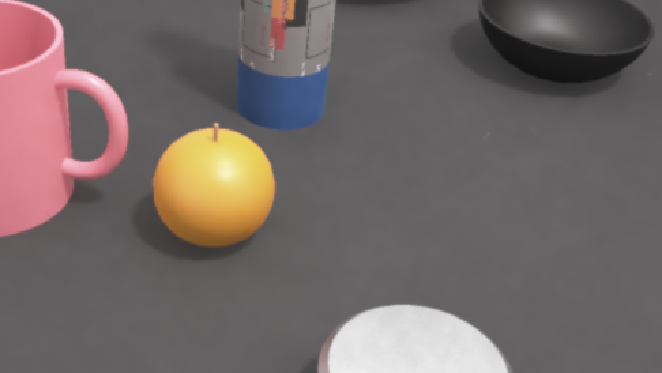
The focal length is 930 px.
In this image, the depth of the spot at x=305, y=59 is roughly 58.0 cm.
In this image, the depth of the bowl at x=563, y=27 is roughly 74.6 cm.
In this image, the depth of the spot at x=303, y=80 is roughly 58.9 cm.
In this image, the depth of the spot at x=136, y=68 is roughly 65.4 cm.
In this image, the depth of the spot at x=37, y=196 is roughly 49.5 cm.
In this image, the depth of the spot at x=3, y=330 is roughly 44.0 cm.
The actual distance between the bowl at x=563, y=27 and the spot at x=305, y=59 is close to 26.6 cm.
